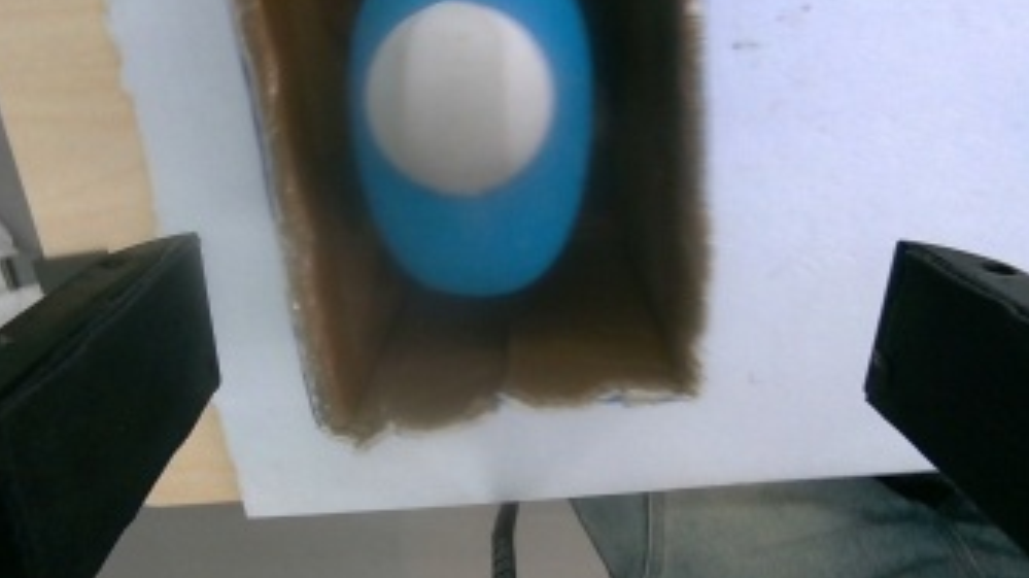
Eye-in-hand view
Width across the white cap at [461, 85], please.
[A] 0.033 m
[B] 0.023 m
Answer: A
